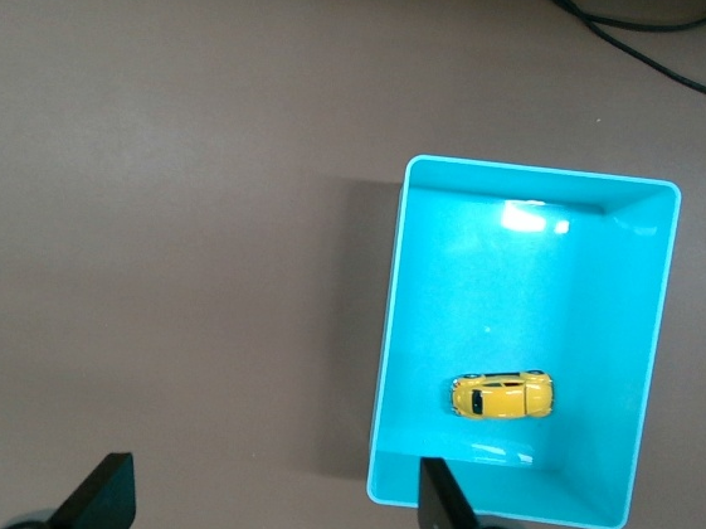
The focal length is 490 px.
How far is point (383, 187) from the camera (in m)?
0.513
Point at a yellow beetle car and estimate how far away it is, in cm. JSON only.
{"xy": [501, 396], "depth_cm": 49.4}
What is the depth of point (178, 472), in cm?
55.1
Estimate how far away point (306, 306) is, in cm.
52.8
